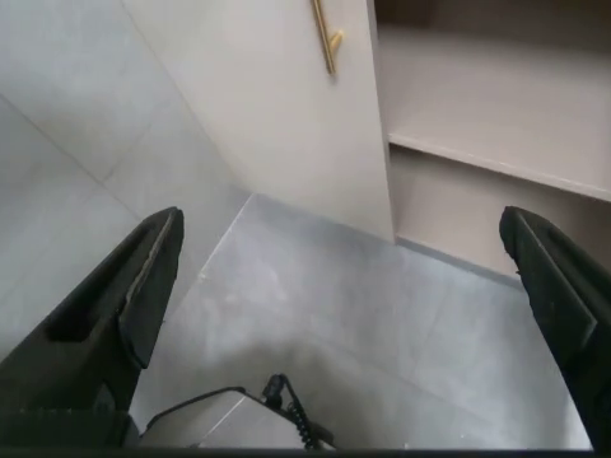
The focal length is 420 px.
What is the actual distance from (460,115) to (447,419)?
22.89 inches

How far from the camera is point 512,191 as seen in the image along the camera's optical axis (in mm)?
767

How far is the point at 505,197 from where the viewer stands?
2.511ft

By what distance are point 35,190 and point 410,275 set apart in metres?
0.746

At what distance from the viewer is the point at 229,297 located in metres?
1.038

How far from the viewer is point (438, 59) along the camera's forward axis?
0.625 metres

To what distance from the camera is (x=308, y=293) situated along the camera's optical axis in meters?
0.990

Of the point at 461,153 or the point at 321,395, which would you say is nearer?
the point at 461,153

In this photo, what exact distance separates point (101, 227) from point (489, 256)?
71.0 centimetres

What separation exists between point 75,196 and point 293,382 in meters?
0.569

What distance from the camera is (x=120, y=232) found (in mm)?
817

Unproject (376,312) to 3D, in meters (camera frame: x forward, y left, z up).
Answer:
(0.931, -0.159, -0.187)

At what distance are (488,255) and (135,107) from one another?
68.0 centimetres

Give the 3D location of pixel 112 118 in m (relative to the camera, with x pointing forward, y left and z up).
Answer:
(0.711, 0.328, 0.188)

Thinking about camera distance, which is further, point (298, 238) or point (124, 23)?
point (298, 238)

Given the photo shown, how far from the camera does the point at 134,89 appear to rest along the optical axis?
723mm

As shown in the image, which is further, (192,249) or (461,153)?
(192,249)

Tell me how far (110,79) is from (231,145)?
251mm

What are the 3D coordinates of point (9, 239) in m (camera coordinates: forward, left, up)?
(0.645, 0.455, -0.017)

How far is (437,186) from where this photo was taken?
0.813m

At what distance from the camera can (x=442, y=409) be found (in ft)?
2.660
